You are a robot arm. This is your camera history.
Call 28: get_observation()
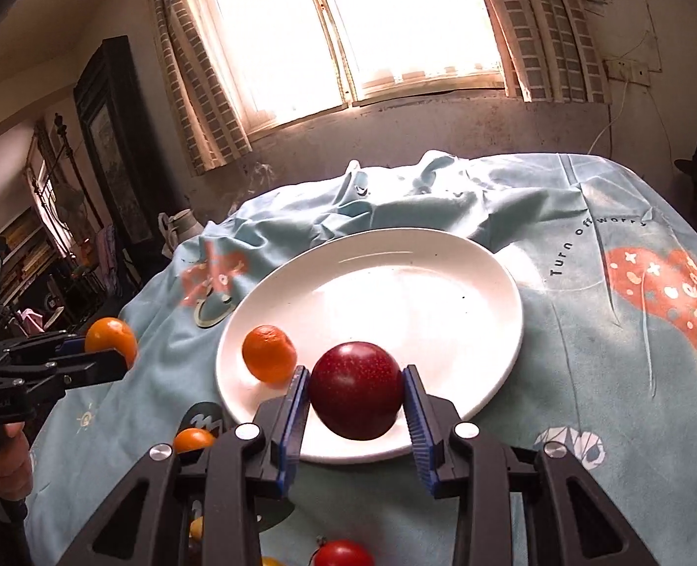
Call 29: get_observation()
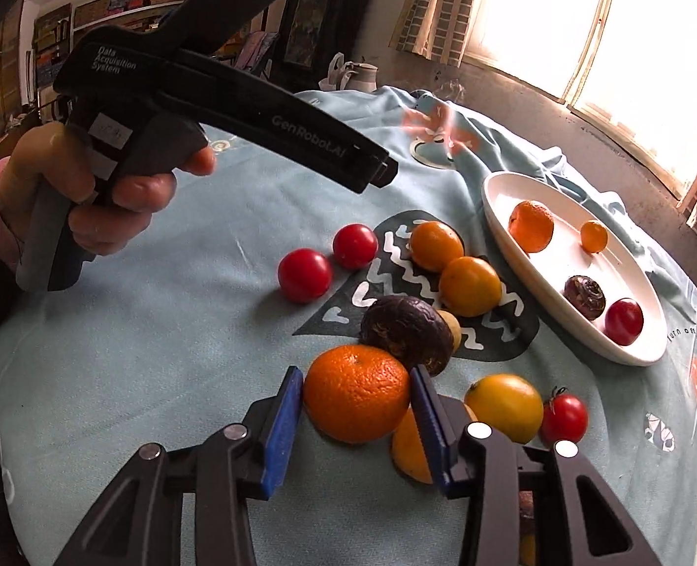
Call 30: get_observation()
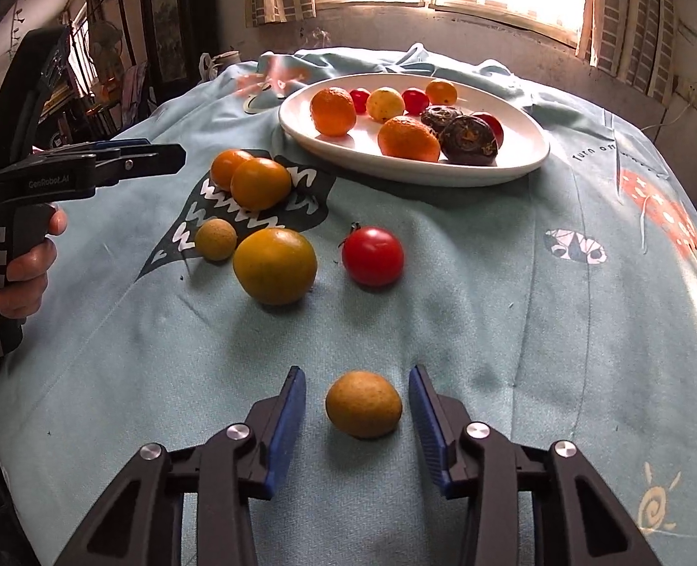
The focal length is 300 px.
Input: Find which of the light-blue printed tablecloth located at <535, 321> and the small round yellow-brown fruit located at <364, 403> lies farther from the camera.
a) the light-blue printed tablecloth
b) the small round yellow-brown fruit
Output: a)
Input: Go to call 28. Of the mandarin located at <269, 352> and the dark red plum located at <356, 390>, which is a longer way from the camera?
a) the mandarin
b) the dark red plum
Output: a)
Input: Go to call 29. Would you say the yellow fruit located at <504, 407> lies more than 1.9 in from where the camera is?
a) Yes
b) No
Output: a)
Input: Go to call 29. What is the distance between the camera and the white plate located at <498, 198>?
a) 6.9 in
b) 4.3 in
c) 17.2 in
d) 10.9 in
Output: d)
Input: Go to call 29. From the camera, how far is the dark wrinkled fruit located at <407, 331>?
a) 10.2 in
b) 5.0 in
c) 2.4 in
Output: b)
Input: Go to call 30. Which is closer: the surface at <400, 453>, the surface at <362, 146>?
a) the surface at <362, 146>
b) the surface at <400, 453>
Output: b)
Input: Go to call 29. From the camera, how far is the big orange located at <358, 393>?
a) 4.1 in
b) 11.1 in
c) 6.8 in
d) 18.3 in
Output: a)
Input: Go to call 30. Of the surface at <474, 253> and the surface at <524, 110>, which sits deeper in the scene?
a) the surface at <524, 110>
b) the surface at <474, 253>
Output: a)
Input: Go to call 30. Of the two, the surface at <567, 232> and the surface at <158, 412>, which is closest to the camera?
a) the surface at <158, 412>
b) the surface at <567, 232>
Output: a)
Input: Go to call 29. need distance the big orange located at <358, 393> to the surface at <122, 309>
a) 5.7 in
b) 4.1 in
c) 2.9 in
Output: a)
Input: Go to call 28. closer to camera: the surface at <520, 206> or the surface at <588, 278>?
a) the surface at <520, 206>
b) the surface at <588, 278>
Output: b)
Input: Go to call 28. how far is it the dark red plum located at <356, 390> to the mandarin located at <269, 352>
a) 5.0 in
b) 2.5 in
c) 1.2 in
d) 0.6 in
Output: a)
